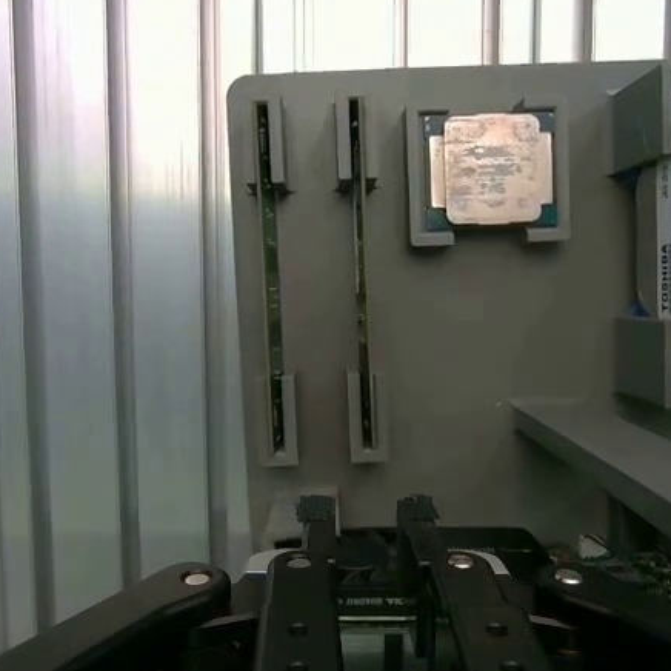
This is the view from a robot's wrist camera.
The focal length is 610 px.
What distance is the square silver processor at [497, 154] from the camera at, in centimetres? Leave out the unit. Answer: 23.9
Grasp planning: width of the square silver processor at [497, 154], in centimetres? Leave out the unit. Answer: 4.3
